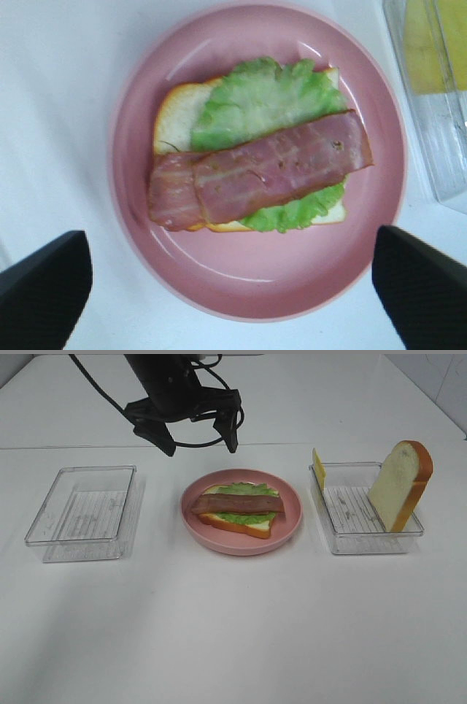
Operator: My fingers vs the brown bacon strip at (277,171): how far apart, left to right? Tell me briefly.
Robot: My estimate is 3.2 centimeters right.
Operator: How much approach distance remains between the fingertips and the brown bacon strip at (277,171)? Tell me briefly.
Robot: Roughly 11.6 centimeters.
